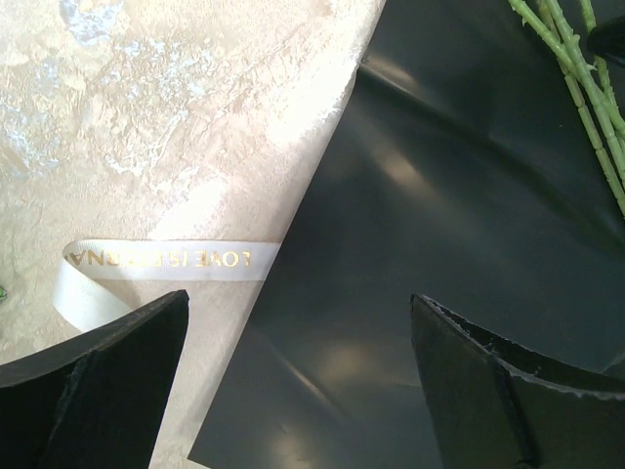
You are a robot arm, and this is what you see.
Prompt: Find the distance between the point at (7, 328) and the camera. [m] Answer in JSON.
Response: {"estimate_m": 0.232}

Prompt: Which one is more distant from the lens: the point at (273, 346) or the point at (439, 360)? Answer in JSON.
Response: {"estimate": "point at (273, 346)"}

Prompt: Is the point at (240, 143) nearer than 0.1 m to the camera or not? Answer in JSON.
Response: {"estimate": false}

